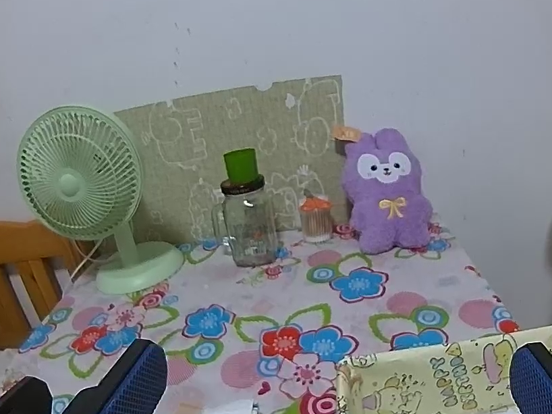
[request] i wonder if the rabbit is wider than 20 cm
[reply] No
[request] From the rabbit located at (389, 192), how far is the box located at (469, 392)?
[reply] 41 cm
